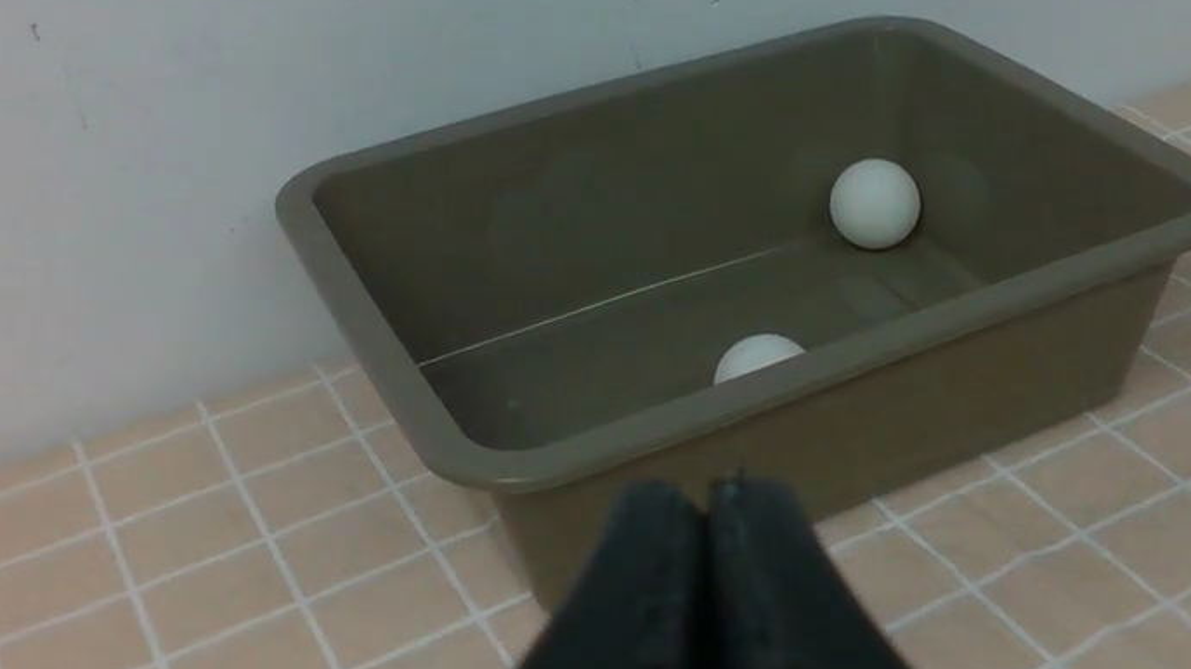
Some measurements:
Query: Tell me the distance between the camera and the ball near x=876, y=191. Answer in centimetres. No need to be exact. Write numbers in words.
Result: Sixty-eight centimetres.
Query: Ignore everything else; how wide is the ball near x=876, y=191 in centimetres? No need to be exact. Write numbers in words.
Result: Four centimetres.
